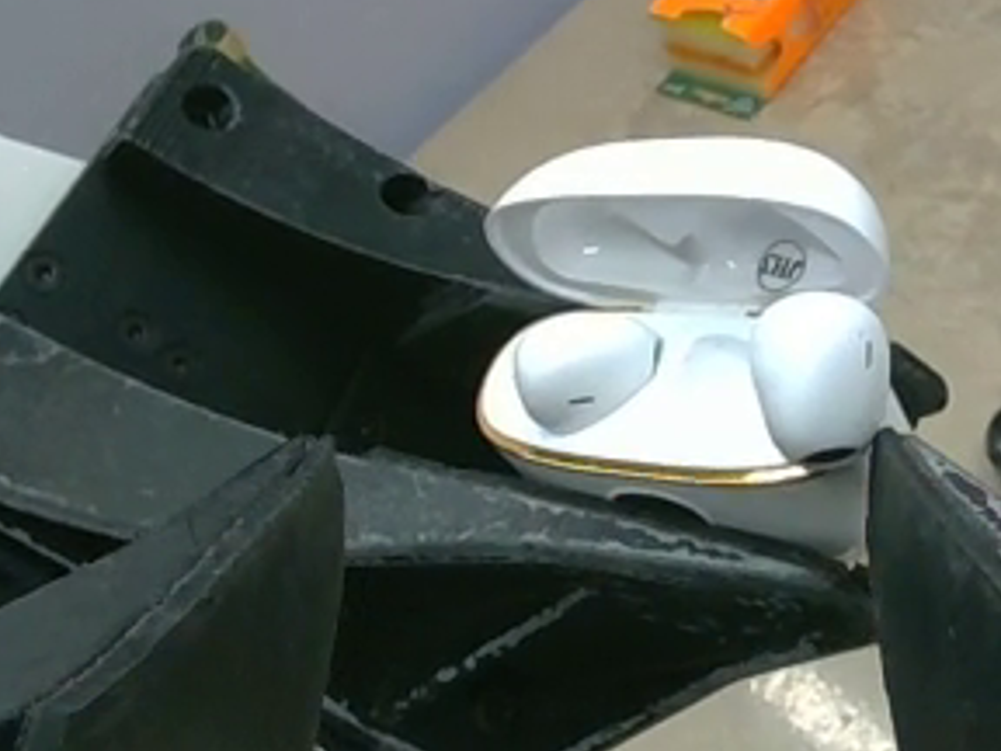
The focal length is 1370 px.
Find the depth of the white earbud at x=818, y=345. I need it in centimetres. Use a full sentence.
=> The white earbud at x=818, y=345 sits 14.6 centimetres from the camera.
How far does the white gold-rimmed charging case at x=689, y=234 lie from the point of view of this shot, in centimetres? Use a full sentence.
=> Looking through the camera, the white gold-rimmed charging case at x=689, y=234 is about 16.4 centimetres away.
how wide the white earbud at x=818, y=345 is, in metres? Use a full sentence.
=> The true width of the white earbud at x=818, y=345 is 0.014 metres.
